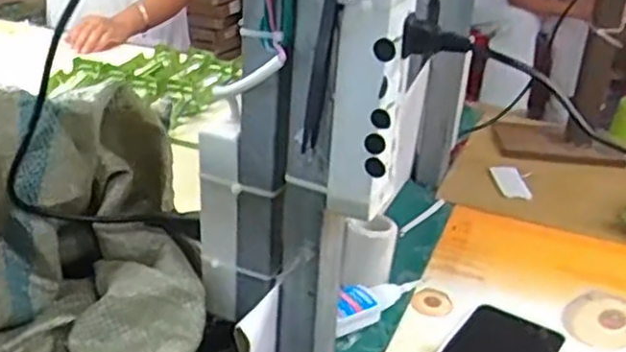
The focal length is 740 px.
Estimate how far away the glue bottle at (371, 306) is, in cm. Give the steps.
Edges: (340, 290), (418, 284)
Physical size ≈ 6.8 cm
Apparent size = sqrt((418 - 340)^2 + (290 - 284)^2) = 78 px
Distance from the camera = focal length * physical size / apparent size = 740 * 6.8 / 78 = 64.5 cm
